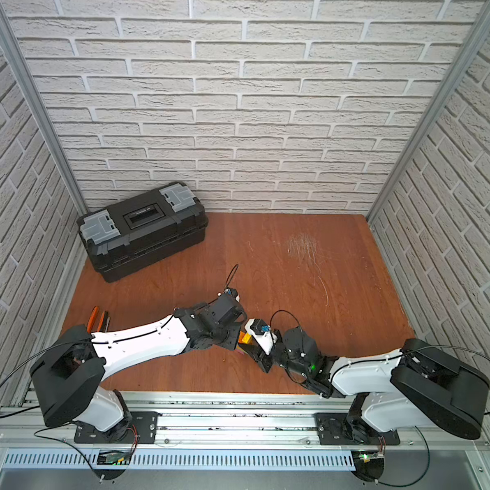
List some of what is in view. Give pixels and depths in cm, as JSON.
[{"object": "black plastic toolbox", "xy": [124, 244], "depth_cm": 92.6}]
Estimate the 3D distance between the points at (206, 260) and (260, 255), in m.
0.201
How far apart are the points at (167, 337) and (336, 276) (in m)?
0.738
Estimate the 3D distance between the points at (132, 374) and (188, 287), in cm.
32.0
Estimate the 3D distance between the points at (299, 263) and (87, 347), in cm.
81.0
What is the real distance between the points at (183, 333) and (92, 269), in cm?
51.4
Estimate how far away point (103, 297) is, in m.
1.013
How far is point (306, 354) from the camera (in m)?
0.650
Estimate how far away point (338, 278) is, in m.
1.050
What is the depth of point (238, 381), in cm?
83.1
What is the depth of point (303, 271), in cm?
106.6
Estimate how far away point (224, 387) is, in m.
0.824
